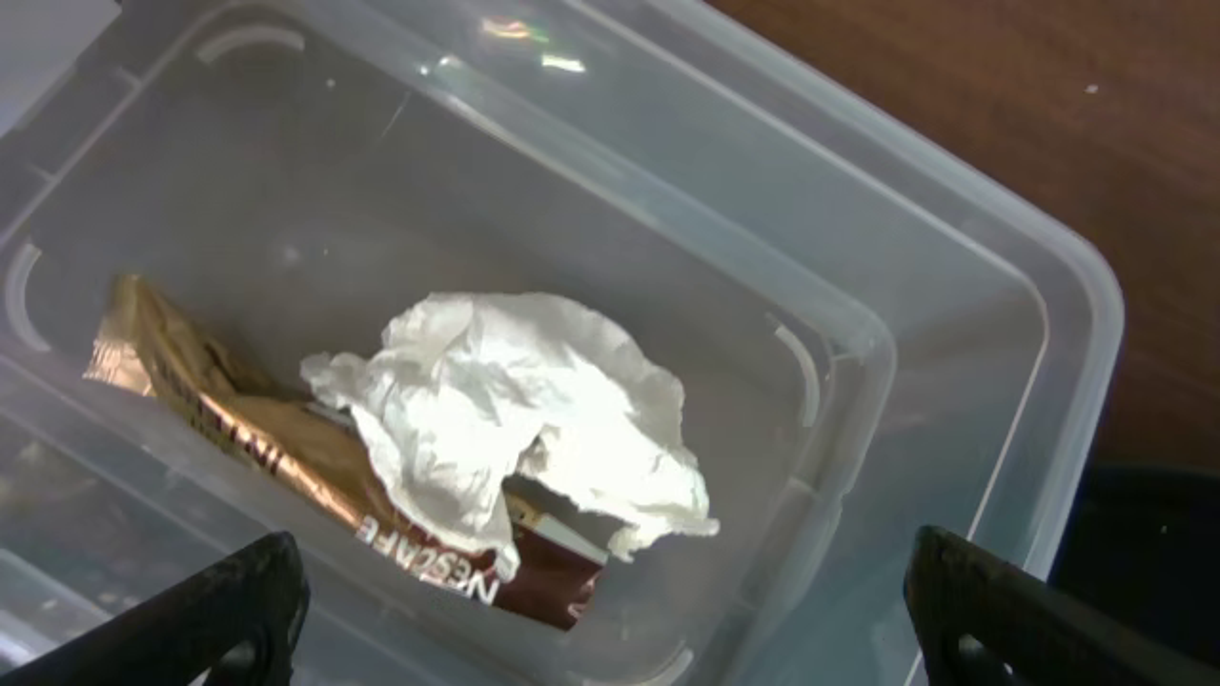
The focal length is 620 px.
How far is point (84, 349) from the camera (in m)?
0.214
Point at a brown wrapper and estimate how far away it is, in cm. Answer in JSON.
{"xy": [159, 359], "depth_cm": 18.6}
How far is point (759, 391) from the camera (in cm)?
23.6
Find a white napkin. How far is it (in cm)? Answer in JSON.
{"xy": [506, 387], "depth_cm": 17.1}
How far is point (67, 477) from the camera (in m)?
0.205
